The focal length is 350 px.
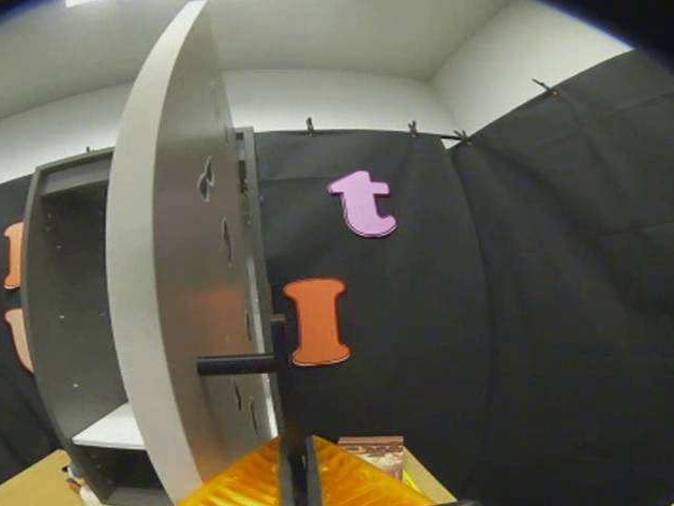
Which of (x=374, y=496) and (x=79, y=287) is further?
(x=79, y=287)

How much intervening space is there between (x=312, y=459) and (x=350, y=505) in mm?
35

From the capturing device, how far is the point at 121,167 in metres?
0.09

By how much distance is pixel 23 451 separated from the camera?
16.78 inches

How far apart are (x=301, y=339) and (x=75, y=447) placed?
458mm

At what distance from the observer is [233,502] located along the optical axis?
6.8cm

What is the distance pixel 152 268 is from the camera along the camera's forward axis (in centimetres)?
8.3

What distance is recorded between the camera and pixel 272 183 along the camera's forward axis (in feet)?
2.25

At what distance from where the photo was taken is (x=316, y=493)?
7.6 centimetres

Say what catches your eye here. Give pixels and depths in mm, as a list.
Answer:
- door handle (239,365): 112 mm

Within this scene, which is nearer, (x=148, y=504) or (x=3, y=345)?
(x=148, y=504)

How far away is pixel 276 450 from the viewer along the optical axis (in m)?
0.11

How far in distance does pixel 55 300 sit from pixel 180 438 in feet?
1.05

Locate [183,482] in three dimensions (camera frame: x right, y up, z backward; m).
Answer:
(-0.047, -0.081, -0.076)

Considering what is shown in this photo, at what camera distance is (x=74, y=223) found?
0.32 m

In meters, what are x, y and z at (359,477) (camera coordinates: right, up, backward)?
(0.010, -0.080, -0.087)

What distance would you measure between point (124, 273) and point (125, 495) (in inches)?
15.69

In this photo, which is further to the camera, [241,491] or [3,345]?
[3,345]
